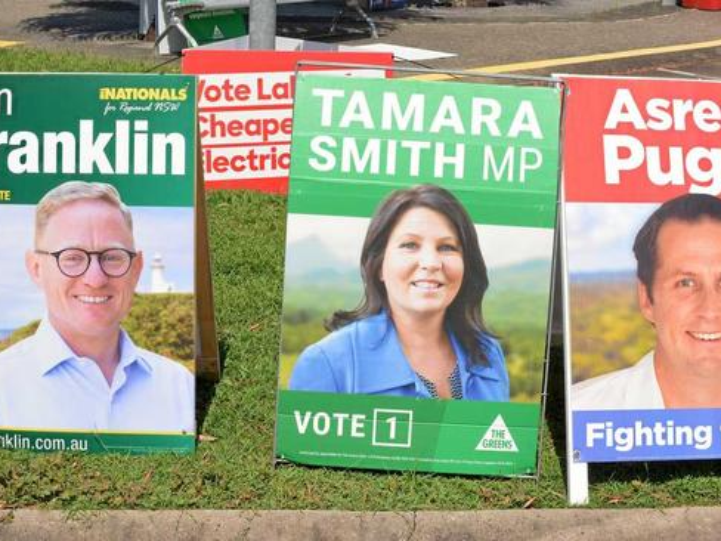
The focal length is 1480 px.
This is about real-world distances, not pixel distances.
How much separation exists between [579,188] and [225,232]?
3.92 m

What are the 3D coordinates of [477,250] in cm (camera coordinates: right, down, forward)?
(47, -8, 586)

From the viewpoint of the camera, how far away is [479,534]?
572cm

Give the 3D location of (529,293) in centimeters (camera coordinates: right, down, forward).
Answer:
(68, 9, 588)

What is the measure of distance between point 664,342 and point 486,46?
13.7m

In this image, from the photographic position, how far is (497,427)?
235 inches

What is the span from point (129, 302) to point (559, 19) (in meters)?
17.2

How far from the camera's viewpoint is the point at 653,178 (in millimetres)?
5945

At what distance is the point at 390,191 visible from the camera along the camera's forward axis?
5839 mm

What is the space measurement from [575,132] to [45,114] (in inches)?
84.3

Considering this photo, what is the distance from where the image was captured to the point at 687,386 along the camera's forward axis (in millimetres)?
5975

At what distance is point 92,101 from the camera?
5.97 meters

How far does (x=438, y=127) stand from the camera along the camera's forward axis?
5853 mm

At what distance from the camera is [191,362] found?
20.0 feet

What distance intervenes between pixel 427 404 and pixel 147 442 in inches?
46.3

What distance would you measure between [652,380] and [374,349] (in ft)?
3.72

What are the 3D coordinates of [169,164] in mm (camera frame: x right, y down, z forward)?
(-774, -427, 5973)

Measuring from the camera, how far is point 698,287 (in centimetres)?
597
